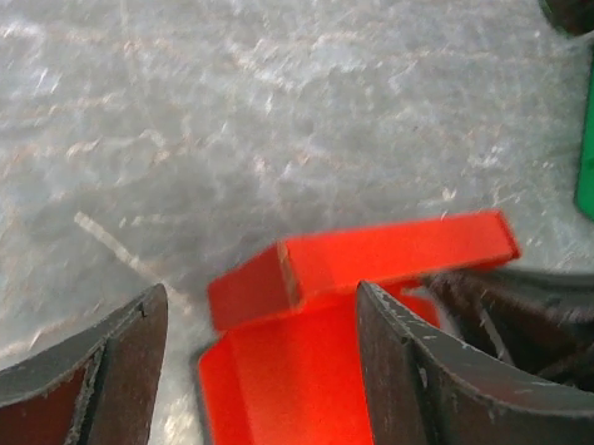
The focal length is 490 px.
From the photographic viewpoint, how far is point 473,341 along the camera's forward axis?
0.879 ft

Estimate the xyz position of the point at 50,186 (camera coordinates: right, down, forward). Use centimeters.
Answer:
(-11.2, -1.7, 21.7)

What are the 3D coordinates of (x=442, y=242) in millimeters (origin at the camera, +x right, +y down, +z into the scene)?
(63, 9, 216)

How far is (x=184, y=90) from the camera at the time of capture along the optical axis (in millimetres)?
264

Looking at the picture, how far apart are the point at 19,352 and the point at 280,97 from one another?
0.637ft

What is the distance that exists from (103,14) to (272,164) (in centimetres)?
11.9

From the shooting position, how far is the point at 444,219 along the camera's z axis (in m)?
0.22

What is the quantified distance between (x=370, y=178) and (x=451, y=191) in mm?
71

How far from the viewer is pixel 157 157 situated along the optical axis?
0.809 ft

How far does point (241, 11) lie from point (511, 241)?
0.659 feet

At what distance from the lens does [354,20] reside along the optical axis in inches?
13.56

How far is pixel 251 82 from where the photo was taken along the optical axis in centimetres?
28.8

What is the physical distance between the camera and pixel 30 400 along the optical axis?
66 mm

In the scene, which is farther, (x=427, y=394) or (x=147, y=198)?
(x=147, y=198)

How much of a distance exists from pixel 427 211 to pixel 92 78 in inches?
8.68

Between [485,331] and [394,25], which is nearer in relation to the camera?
[485,331]

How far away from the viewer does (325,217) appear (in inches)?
11.40

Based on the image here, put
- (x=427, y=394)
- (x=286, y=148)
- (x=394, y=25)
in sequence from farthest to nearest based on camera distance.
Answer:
(x=394, y=25), (x=286, y=148), (x=427, y=394)

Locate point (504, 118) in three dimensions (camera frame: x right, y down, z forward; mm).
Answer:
(165, -83, 402)

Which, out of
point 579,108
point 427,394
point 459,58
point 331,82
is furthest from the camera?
point 579,108

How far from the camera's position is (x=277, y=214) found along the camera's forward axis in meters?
0.27

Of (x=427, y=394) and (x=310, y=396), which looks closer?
(x=427, y=394)

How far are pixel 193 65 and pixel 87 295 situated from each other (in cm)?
13.7
